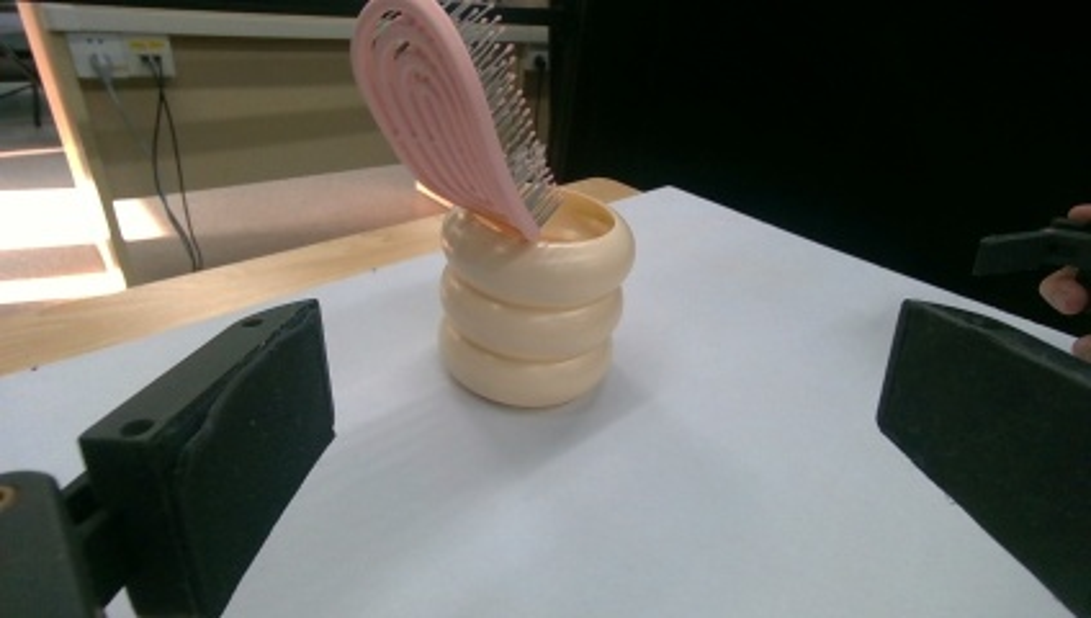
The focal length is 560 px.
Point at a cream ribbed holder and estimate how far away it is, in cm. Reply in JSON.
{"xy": [528, 292], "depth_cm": 26.7}
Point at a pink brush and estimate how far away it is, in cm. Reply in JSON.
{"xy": [433, 60], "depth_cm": 18.9}
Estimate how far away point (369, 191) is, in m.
2.30
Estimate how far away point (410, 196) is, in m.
2.29
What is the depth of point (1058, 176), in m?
0.77
